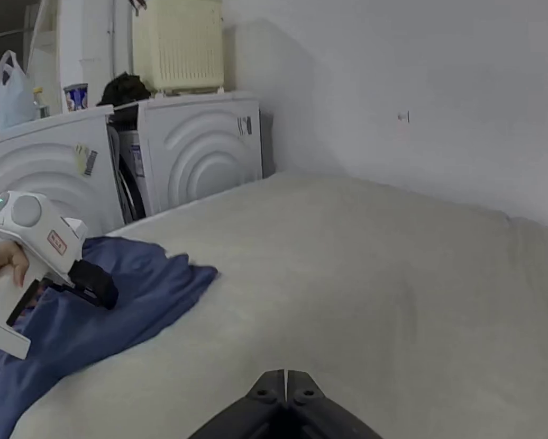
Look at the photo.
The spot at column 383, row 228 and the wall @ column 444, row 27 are 74.0 cm apart.
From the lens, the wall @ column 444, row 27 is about 76.1 cm away.
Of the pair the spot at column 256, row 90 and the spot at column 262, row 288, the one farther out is the spot at column 256, row 90.
